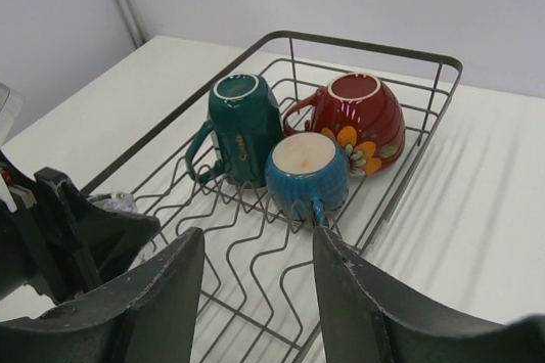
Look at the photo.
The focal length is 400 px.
Query: With x increasing to the right across the image, is the x-coordinate of the teal mug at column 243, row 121 less than that of the red patterned cup at column 357, row 110?
Result: yes
Query: Plotting raw top-origin pixel (x, y) centers on a standard y-up chart, which point sits nearer the chart's bottom, the dark-blue cup at column 307, row 172 or the red patterned cup at column 357, row 110?
Result: the red patterned cup
Query: If you rotated this photo by 180 degrees, would the dark-blue cup at column 307, row 172 be the lower of the two, compared with the red patterned cup at column 357, row 110?
Result: no
Query: If the image were flipped top to bottom before planning, on which side, left or right, would the red patterned cup at column 357, row 110 appear?
Result: right
